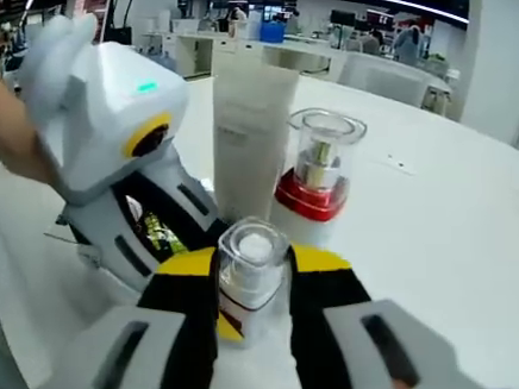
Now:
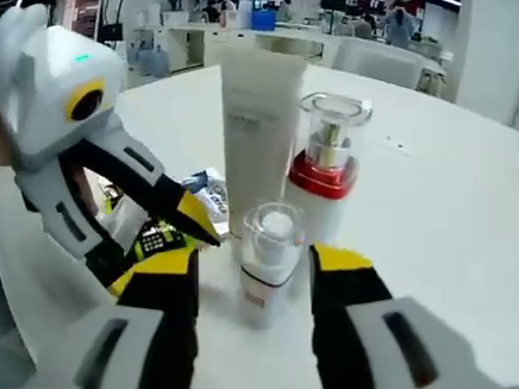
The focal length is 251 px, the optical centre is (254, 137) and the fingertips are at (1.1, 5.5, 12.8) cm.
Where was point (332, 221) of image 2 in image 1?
[318, 242]
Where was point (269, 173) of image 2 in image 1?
[257, 190]
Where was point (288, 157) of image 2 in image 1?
[276, 174]
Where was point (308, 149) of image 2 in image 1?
[297, 167]
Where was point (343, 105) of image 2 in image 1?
[336, 122]
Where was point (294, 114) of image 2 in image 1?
[284, 131]
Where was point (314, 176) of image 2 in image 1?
[302, 197]
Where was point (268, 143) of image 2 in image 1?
[257, 157]
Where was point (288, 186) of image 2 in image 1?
[274, 204]
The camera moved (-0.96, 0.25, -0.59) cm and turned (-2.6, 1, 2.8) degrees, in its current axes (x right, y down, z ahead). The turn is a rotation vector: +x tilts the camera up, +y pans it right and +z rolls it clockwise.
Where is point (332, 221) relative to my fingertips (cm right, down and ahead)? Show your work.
Match in image 1: (318, 242)
Lens distortion: noticeable, but triangulation still works here
With the camera's turn undone = (318, 242) rotated by (2.6, -1, -2.8) degrees = (317, 225)
Disparity in x = 317 - 332 = -15 px
Pixels from centre = 317 - 254 = 63 px
Depth = (focal length · move right - pixels from centre · move ahead) / disparity = (251 · (-0.96) - 63 · (-0.59)) / (-15) = (-240.96 - (-37.17)) / (-15) = -203.79 / (-15) = 13.6 cm
Right of the camera ≈ 4.6 cm
Down from the camera ≈ 4.9 cm
Offset = (right, down, depth) - fingertips = (4.6, 4.9, 13.6) - (1.1, 5.5, 12.8) = (3.5, -0.6, 0.8) cm
Would the fingertips close on that exact spot? maybe
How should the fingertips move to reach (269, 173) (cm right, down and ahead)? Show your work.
Match in image 1: (257, 190)
Lens distortion: small
With the camera's turn undone = (257, 190) rotated by (2.6, -1, -2.8) degrees = (255, 178)
Disparity in x = 255 - 269 = -14 px
Pixels from centre = 255 - 254 = 1 px
Depth = (focal length · move right - pixels from centre · move ahead) / disparity = (251 · (-0.96) - 1 · (-0.59)) / (-14) = (-240.96 - (-0.59)) / (-14) = -240.37 / (-14) = 17.2 cm
Right of the camera = (x - centre x) · depth / focal length = (269 - 254) · 17.2 / 251 = 1.0 cm
Down from the camera = (y - centre y) · depth / focal length = (173 - 137) · 17.2 / 251 = 2.5 cm
Offset = (right, down, depth) - fingertips = (1.0, 2.5, 17.2) - (1.1, 5.5, 12.8) = (-0.1, -3.0, 4.4) cm
Would the fingertips close on that exact spot? no
